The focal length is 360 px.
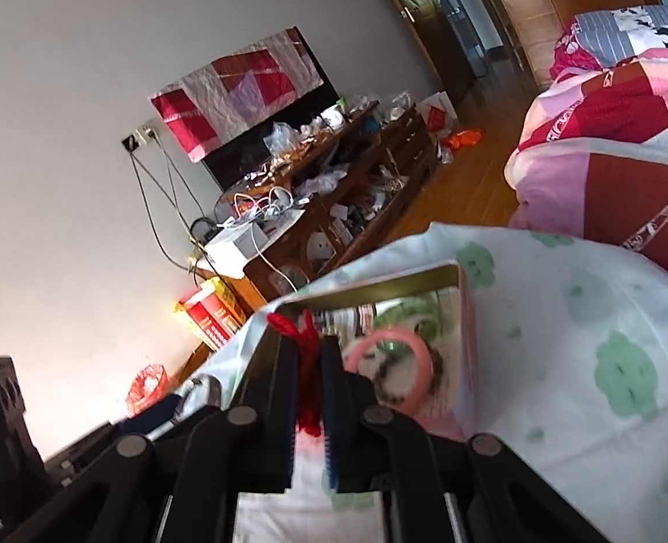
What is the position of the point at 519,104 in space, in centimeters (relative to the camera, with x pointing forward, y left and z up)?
(219.7, -142.7, 122.1)

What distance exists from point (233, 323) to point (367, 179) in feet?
3.05

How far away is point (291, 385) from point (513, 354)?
214 millimetres

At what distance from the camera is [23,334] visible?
103.9 centimetres

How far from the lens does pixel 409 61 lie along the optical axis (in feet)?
8.17

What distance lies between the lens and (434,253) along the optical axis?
1.233 feet

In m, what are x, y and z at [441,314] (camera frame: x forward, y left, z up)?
(0.306, -0.096, -0.039)

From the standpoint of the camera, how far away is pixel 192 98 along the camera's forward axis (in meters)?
1.28

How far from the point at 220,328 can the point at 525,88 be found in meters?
2.92

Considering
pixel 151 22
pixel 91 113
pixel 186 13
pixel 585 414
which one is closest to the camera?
pixel 585 414

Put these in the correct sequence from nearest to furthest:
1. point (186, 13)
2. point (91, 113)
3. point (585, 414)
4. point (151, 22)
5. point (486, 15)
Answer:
point (585, 414), point (91, 113), point (151, 22), point (186, 13), point (486, 15)

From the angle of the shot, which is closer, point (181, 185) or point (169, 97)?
point (169, 97)

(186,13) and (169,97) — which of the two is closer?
(169,97)

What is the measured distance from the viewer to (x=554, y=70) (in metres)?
0.92

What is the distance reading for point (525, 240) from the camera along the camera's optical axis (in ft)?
1.03

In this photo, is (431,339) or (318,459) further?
(431,339)

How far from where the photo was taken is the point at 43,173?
105.8 cm

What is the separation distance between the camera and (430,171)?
1972 millimetres

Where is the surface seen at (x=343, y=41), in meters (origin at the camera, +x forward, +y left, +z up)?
(2.026, -0.098, 1.536)

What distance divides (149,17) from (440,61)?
244.1cm

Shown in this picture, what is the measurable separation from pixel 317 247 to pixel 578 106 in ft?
3.61

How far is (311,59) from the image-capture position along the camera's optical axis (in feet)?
5.56

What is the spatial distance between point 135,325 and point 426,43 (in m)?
3.03
